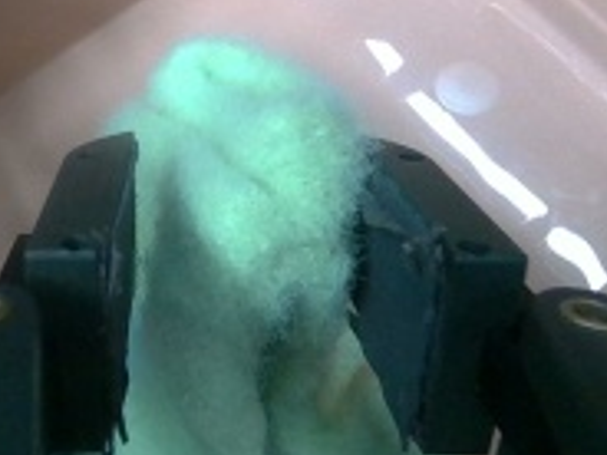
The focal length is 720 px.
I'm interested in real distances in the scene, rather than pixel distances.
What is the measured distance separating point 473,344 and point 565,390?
0.01 metres

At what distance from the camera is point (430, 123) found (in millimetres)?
197

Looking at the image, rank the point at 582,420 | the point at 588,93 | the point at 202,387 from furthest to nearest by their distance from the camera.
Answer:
1. the point at 588,93
2. the point at 202,387
3. the point at 582,420

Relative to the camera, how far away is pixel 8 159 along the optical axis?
0.20m

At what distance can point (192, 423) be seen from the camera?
4.29 inches

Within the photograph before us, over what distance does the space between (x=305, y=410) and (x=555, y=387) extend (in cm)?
5.3

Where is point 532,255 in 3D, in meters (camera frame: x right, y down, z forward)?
(0.053, 0.006, 0.185)

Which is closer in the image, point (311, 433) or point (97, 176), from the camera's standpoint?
point (97, 176)

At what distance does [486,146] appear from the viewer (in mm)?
194

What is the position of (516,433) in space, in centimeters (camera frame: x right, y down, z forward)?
(2.0, 2.0, 7.7)

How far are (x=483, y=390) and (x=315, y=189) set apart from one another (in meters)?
0.03

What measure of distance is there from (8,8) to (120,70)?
0.126ft

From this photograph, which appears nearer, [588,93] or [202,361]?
[202,361]

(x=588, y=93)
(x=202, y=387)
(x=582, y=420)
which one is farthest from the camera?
(x=588, y=93)

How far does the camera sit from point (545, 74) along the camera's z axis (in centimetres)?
19.7

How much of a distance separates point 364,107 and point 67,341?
0.457ft

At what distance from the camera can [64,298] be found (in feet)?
0.24

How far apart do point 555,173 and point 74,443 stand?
14.6cm

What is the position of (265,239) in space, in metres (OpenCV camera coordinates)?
(-0.005, 0.001, 0.099)

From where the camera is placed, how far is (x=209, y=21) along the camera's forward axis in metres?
0.21

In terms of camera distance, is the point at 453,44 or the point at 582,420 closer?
the point at 582,420

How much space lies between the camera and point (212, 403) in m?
0.11

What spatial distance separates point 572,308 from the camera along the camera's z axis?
0.08 m
